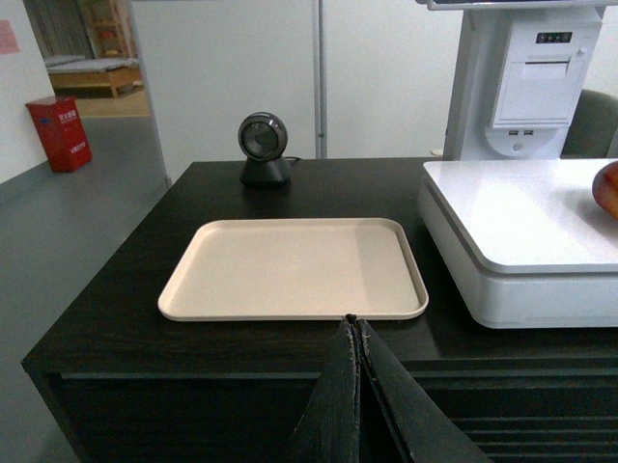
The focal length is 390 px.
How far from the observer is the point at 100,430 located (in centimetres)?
42.0

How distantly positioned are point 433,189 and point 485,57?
23.2cm

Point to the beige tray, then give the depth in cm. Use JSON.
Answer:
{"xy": [291, 265], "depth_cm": 50.9}

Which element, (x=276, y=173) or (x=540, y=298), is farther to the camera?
(x=276, y=173)

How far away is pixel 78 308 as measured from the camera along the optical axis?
1.469 ft

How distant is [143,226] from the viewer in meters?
0.623

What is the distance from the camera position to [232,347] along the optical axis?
1.281 feet

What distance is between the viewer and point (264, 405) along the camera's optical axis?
15.36 inches

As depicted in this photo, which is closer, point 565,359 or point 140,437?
point 565,359

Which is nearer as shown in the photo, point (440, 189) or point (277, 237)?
point (440, 189)

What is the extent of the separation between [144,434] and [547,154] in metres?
0.723

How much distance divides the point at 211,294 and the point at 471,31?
0.541 m

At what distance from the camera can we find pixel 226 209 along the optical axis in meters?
0.664

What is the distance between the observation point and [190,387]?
388mm

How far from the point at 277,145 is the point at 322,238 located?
24.7cm

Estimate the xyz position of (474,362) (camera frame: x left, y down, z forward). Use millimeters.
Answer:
(-148, 117, 366)

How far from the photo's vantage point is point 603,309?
1.188 feet

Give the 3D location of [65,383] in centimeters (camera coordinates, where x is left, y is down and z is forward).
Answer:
(26.1, 15.0, 39.7)
